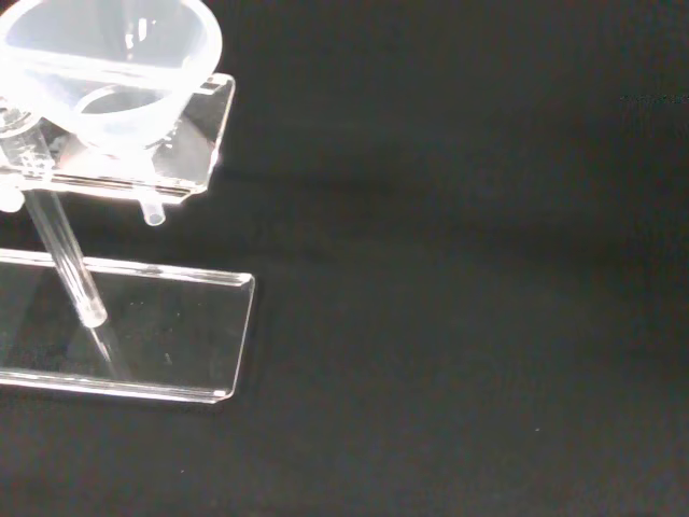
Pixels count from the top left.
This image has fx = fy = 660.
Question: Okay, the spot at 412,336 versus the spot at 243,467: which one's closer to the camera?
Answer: the spot at 243,467

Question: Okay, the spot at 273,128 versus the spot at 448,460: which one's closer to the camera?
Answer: the spot at 448,460

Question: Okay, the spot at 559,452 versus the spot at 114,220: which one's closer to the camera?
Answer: the spot at 559,452

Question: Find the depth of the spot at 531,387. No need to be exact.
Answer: 433 mm

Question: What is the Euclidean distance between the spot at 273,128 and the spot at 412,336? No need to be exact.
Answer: 228 mm

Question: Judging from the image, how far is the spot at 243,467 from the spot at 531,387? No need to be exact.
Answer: 191 mm

